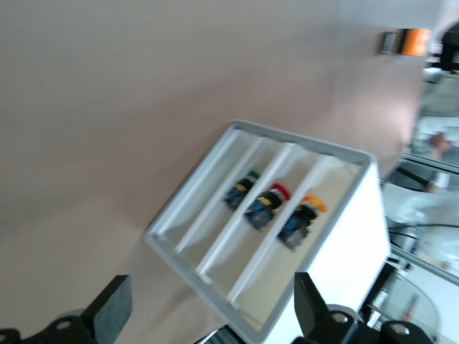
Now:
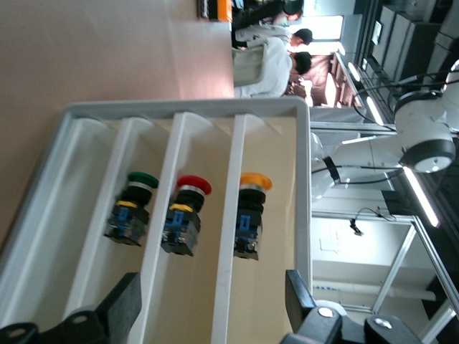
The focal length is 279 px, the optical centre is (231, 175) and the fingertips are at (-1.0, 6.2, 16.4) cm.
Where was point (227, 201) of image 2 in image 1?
[287, 206]
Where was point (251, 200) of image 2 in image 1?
[304, 213]
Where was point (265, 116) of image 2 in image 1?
[345, 161]
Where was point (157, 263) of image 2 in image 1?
[237, 225]
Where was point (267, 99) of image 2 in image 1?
[349, 150]
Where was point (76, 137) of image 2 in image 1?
[232, 140]
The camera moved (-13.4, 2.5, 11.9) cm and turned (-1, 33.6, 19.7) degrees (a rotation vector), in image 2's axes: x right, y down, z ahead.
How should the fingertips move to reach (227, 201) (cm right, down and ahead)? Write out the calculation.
Match in image 1: (287, 206)
Lens distortion: small
Without the rotation = (287, 206) rotated by (1, -33.6, -19.7) degrees = (128, 210)
Parallax in x = 128 − 227 = -99 px
Pixels from centre = 128 − 231 = -103 px
Depth = (focal length × move right − pixels from centre × move ahead) / parallax = (279 × (-13.4) − (-103) × 11.9) / (-99) = (-3738.6 − (-1225.7)) / (-99) = -2512.9 / (-99) = 25.4 cm
Right of the camera = (x − centre x) × depth / focal length = (227 − 231) × 25.4 / 279 = -0.4 cm
Down from the camera = (y − centre y) × depth / focal length = (201 − 175) × 25.4 / 279 = 2.4 cm
Offset = (right, down, depth) − fingertips = (-0.4, 2.4, 25.4) − (-1.0, 6.2, 16.4) = (0.6, -3.8, 9.0) cm
Is that point where the fingertips would close? no
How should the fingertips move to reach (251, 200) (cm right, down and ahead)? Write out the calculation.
Match in image 1: (304, 213)
Lens distortion: small
Without the rotation = (304, 213) rotated by (1, -33.6, -19.7) degrees = (147, 210)
Parallax in x = 147 − 251 = -104 px
Pixels from centre = 147 − 231 = -84 px
Depth = (focal length × move right − pixels from centre × move ahead) / parallax = (279 × (-13.4) − (-84) × 11.9) / (-104) = (-3738.6 − (-999.6)) / (-104) = -2739 / (-104) = 26.3 cm
Right of the camera = (x − centre x) × depth / focal length = (251 − 231) × 26.3 / 279 = 1.9 cm
Down from the camera = (y − centre y) × depth / focal length = (200 − 175) × 26.3 / 279 = 2.4 cm
Offset = (right, down, depth) − fingertips = (1.9, 2.4, 26.3) − (-1.0, 6.2, 16.4) = (2.9, -3.8, 9.9) cm
Is that point where the fingertips would close? no
